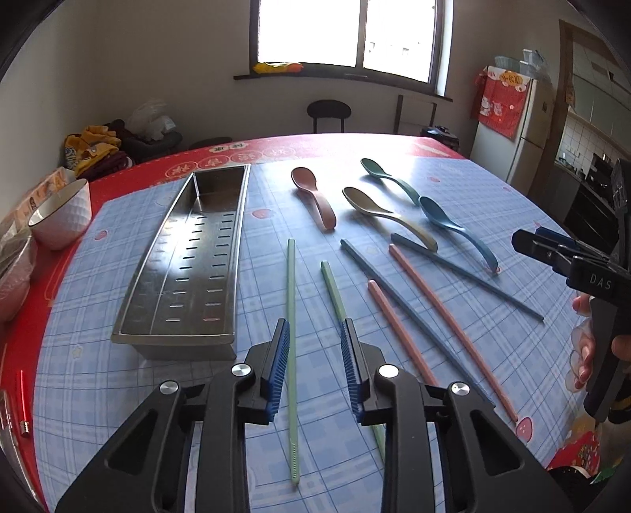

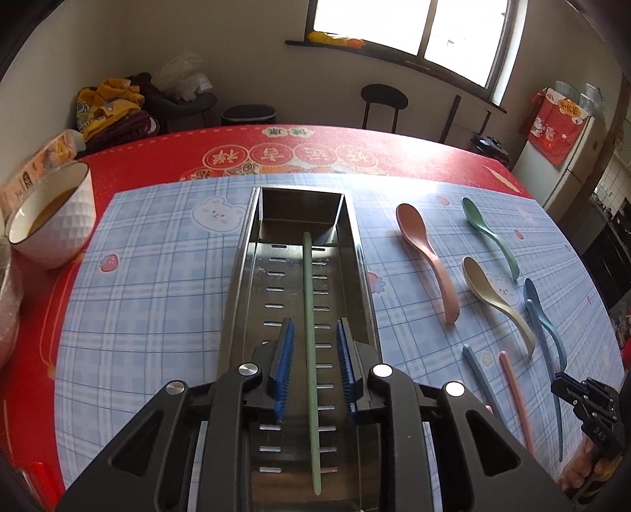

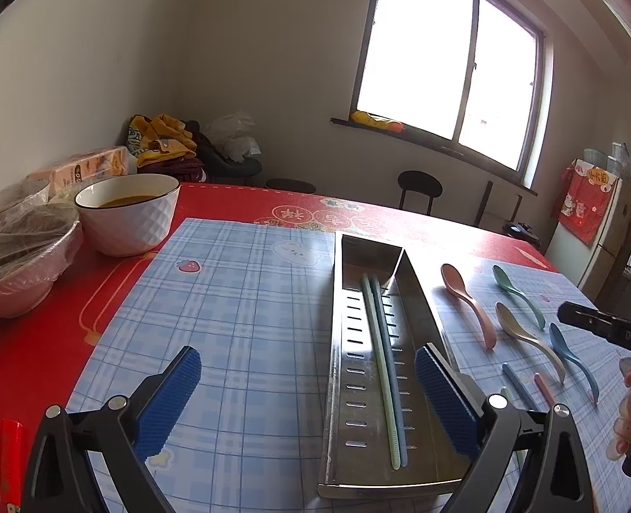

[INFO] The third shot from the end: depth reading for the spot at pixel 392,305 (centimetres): 20.6
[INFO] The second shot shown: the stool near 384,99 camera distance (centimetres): 96.2
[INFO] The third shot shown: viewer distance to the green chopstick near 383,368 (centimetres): 19.6
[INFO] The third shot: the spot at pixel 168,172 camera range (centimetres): 62.0
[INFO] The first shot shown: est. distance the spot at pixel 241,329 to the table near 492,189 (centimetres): 60.5
